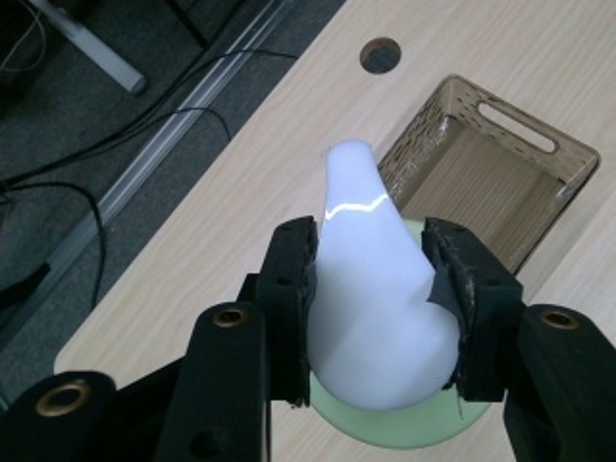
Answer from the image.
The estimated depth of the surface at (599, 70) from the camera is 41.7 centimetres.
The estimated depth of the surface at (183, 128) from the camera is 129.7 centimetres.
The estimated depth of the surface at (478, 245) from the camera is 9.1 centimetres.
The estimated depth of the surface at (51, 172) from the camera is 140.9 centimetres.
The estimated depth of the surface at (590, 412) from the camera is 4.9 centimetres.
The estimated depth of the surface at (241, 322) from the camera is 7.1 centimetres.
